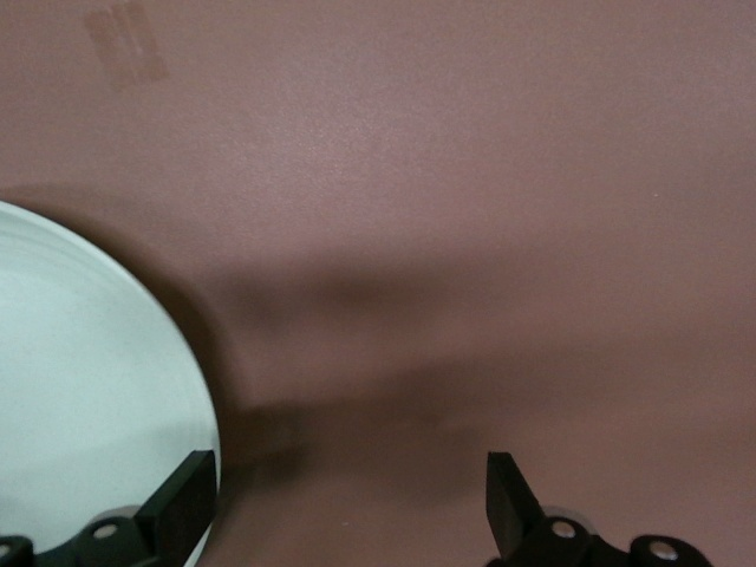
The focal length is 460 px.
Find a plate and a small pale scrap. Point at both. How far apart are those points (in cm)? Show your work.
Plate: pixel (106, 404), depth ≈ 18.7 cm
Small pale scrap: pixel (119, 30), depth ≈ 17.1 cm
Gap across the image ≈ 14.6 cm
Depth gap = 18.7 - 17.1 = 1.6 cm
Straight-line distance = sqrt(gap across the image^2 + depth gap^2) = sqrt(14.6^2 + 1.6^2) = 14.7 cm
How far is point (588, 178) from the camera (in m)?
0.192
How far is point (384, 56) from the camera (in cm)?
17.9
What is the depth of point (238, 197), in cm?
18.3
